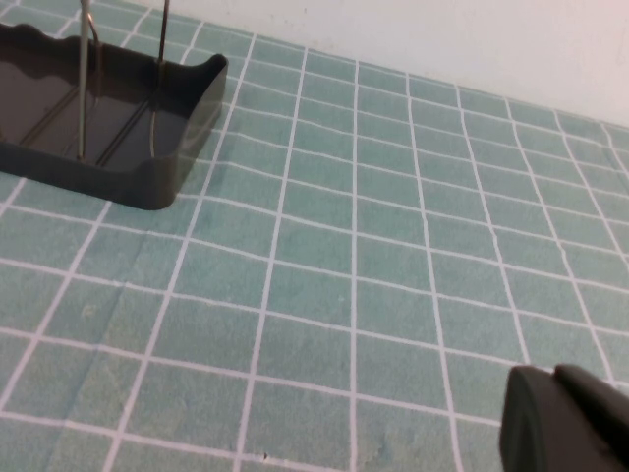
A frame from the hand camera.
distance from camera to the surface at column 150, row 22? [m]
approximately 0.512 m
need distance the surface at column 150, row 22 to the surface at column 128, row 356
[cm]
approximately 35.0 cm
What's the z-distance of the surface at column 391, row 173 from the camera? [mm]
approximately 425 mm
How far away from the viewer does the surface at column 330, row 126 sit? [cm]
approximately 45.4 cm
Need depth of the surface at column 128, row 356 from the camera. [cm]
approximately 26.4 cm
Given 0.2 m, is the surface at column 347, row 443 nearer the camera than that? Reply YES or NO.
NO
